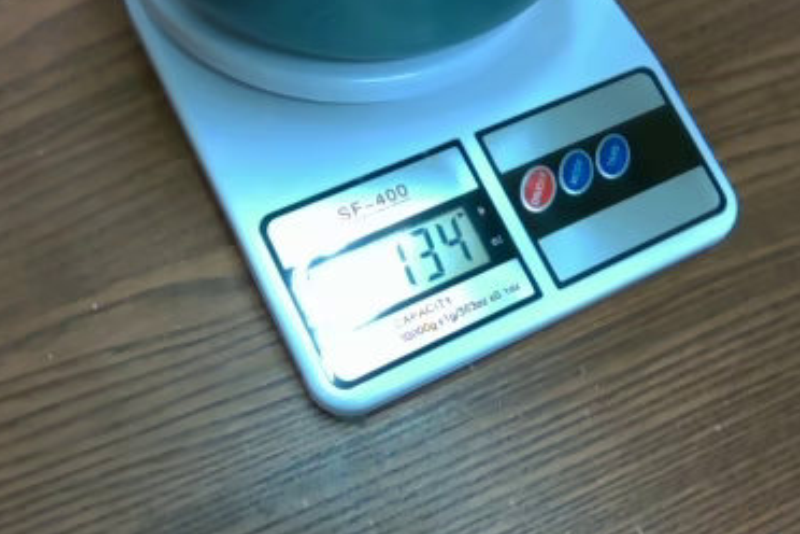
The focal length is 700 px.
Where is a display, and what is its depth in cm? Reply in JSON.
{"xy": [407, 263], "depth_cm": 20.6}
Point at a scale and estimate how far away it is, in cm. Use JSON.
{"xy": [463, 186], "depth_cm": 21.4}
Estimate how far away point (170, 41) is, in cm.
21.7
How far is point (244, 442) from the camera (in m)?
0.203
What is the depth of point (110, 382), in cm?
20.5
